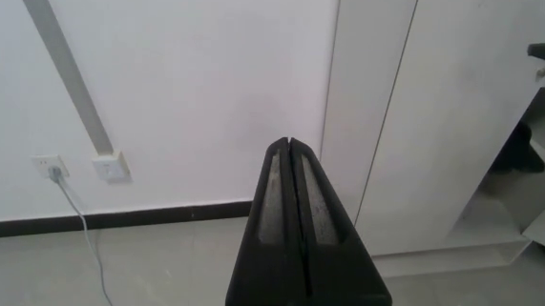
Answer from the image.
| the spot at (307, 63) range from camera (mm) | 623 |
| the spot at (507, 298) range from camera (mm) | 755 |
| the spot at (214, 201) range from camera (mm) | 810 |
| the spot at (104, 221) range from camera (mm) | 787 |
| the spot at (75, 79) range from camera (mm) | 563 |
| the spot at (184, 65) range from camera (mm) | 588 |
